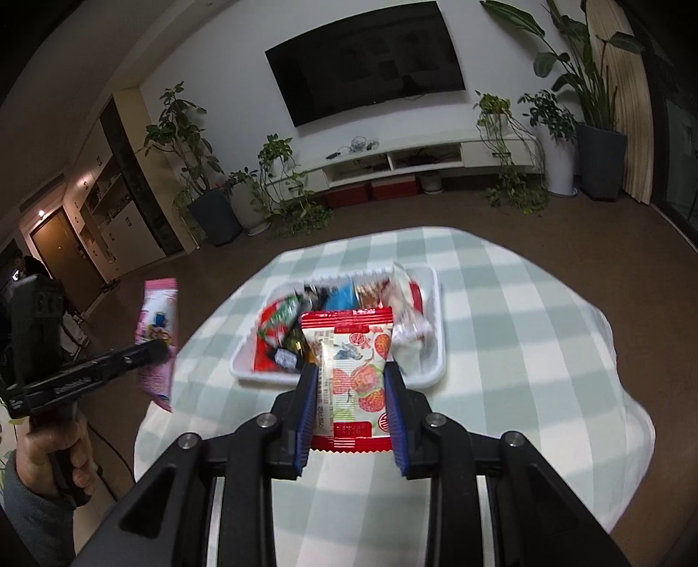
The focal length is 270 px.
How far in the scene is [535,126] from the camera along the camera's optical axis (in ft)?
3.814

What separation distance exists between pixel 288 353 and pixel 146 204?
329.6 cm

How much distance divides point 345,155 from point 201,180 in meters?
1.486

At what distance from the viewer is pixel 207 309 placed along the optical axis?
61.65 inches

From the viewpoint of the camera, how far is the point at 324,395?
0.368 ft

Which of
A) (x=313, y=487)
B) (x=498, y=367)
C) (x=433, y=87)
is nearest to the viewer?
(x=313, y=487)

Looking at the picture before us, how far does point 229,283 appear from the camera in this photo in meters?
1.715

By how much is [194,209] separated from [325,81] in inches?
63.62

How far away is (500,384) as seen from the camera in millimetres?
233

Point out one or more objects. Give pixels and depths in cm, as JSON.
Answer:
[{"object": "pink packet", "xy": [159, 332], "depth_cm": 18.7}, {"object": "tray", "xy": [439, 345], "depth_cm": 26.3}]

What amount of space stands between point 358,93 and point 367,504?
2.178 metres

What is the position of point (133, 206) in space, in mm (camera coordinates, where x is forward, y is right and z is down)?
(2335, -2678, -1183)

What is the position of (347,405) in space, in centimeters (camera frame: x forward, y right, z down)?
(11.0, -0.1, 4.5)

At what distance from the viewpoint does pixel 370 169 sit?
6.076 feet

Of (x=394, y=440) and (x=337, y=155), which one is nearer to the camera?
(x=394, y=440)

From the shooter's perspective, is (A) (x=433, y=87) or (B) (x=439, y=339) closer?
(B) (x=439, y=339)

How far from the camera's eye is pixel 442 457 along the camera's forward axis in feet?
0.198

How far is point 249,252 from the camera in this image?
198.2 centimetres
